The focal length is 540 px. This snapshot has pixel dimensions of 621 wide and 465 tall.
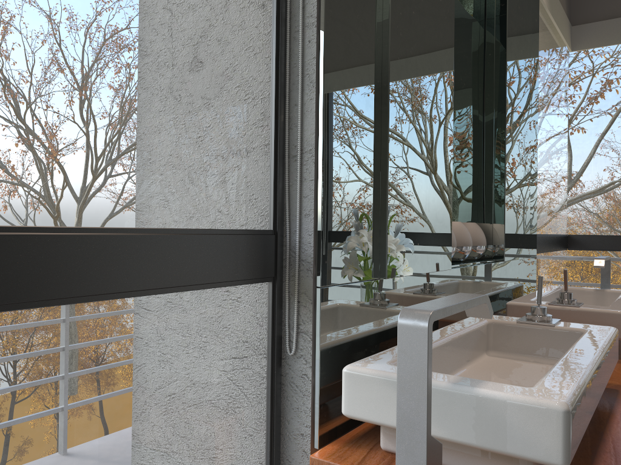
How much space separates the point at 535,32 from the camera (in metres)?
2.38

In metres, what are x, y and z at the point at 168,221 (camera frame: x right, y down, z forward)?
(-1.37, -0.05, 5.17)

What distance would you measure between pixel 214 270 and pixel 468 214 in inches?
53.4

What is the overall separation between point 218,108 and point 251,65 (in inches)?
20.6

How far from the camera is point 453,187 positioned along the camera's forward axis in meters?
2.02

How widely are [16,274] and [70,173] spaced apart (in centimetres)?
250

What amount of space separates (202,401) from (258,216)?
5.70ft

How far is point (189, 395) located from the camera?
4701mm

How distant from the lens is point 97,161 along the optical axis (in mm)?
18885

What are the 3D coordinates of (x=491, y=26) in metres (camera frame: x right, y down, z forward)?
(0.65, -0.72, 1.94)

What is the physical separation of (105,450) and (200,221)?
95.5 inches

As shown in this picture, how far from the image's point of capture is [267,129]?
16.4ft

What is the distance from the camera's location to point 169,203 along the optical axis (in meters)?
5.42

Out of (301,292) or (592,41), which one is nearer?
(301,292)

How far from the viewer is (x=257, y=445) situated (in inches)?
170

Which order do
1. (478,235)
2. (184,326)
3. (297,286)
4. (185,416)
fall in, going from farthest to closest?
1. (184,326)
2. (185,416)
3. (478,235)
4. (297,286)

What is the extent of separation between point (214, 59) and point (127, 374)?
52.3 m

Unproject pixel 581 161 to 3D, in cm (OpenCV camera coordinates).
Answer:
(268, -64, 531)

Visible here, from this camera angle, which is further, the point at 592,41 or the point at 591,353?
the point at 592,41

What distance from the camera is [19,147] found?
2787mm

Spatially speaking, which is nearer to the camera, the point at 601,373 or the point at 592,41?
the point at 601,373

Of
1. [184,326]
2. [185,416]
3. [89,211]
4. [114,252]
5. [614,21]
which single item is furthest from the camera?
[184,326]

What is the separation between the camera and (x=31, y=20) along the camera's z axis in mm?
2724
